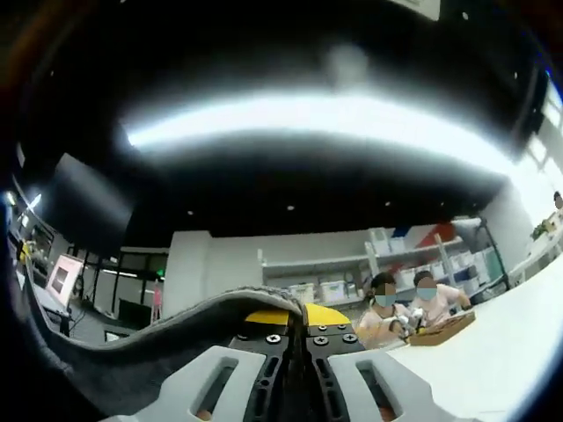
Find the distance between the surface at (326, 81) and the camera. 1.40 m
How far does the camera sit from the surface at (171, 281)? 2.36 m
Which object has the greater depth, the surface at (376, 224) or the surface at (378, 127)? the surface at (376, 224)
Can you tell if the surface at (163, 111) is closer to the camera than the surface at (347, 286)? yes
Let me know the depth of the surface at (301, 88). 1.46 m
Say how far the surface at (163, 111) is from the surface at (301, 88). 1.48 m
